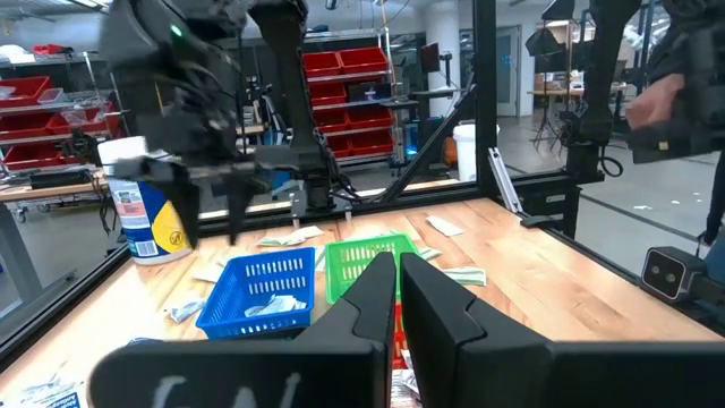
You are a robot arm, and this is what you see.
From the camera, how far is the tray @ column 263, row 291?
489 millimeters

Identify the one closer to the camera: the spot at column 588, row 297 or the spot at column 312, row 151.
the spot at column 588, row 297

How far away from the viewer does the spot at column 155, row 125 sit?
308 millimeters

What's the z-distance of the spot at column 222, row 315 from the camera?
399 millimeters

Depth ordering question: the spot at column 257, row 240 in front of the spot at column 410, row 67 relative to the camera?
yes

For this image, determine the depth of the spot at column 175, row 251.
631 millimeters

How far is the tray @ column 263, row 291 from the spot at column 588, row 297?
400 millimeters

